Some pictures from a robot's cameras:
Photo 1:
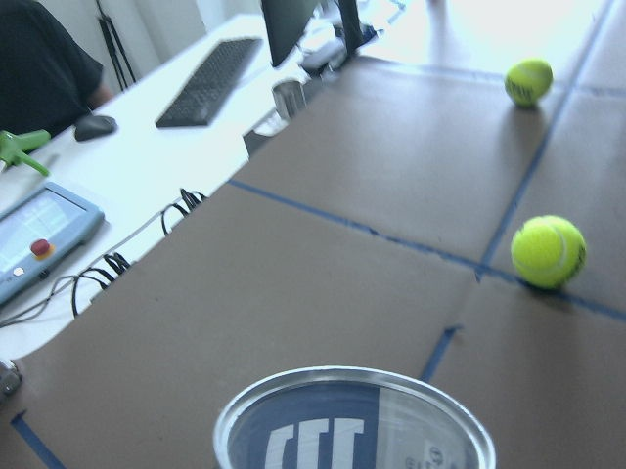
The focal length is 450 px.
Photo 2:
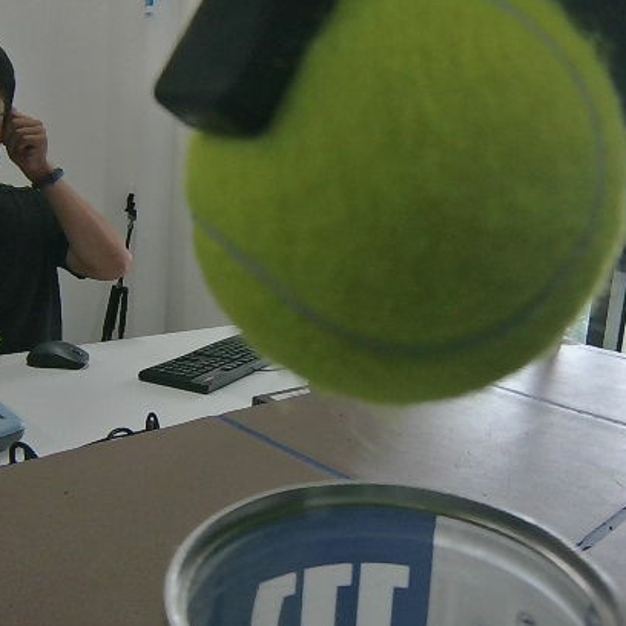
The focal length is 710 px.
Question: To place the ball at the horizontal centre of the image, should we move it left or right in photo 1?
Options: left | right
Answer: left

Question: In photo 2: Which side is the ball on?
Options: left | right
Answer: right

